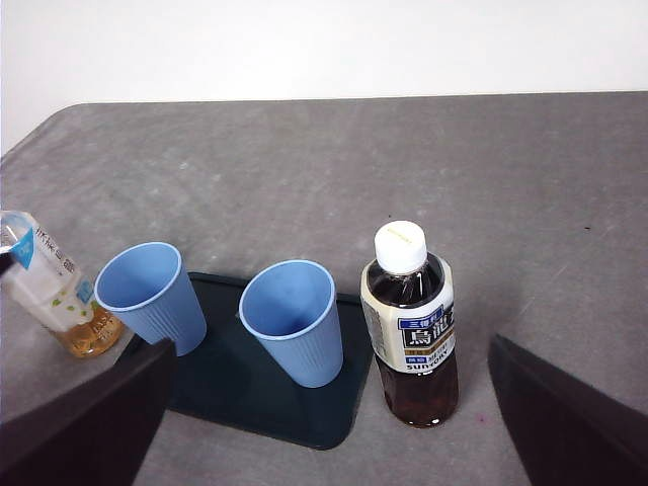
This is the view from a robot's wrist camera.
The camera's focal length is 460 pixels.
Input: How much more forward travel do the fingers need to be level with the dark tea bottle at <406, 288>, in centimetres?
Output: 14.7 cm
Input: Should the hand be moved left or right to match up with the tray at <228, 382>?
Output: left
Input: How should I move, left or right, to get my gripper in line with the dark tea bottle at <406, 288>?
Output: right
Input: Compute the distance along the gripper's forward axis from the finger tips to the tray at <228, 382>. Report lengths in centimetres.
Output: 27.0 cm
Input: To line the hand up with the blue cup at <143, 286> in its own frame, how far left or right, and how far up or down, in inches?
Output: 7.7 in left and 5.6 in down
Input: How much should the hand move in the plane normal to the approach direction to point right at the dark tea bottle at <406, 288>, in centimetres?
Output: 4.5 cm right and 5.6 cm down
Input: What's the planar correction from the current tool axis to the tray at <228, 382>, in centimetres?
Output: 10.3 cm left and 22.3 cm down
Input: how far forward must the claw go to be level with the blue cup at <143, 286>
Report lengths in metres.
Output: 0.321 m
